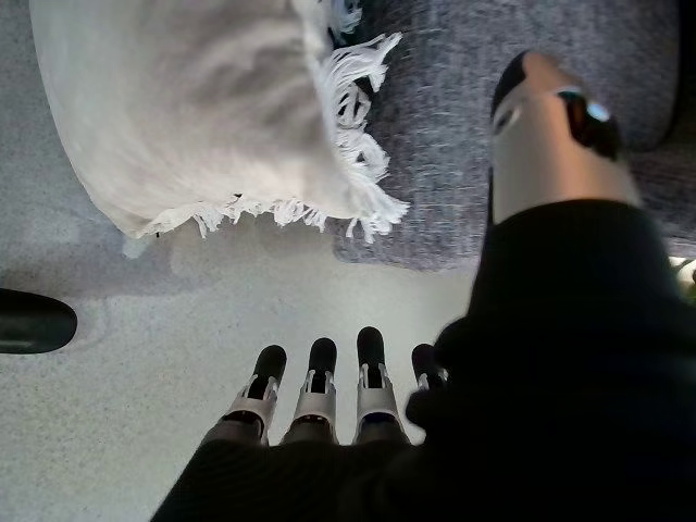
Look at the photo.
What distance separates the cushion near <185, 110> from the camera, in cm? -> That's 19.6 cm.
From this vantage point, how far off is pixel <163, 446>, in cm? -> It's 52.4 cm away.
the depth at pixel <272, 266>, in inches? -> About 23.9 in from the camera.
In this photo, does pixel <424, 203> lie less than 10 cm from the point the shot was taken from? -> nope
